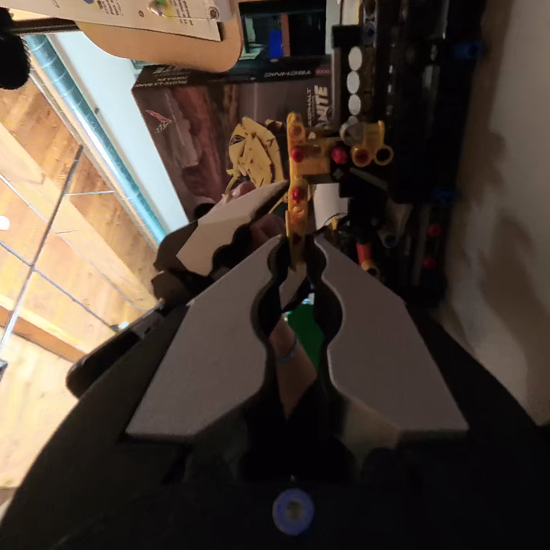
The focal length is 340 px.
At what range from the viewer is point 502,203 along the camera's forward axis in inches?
4.00

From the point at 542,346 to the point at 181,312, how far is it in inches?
3.88

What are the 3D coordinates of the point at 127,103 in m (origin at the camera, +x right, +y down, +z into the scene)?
(-1.646, -1.952, 4.033)

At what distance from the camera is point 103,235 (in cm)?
497.0

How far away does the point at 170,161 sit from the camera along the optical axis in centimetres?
52.3

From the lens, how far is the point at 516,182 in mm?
94

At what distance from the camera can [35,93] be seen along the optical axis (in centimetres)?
388.7

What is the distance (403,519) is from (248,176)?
0.528 m

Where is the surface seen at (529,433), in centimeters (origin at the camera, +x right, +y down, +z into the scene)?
(4.7, 2.9, 6.0)

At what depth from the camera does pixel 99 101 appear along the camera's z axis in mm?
4026

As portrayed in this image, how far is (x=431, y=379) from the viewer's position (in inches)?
2.81

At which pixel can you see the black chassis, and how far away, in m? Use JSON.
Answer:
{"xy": [422, 87], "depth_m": 0.117}

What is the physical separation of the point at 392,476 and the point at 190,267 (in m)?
0.200

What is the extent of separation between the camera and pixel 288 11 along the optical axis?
134.0cm

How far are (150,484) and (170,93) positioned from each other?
1.568ft
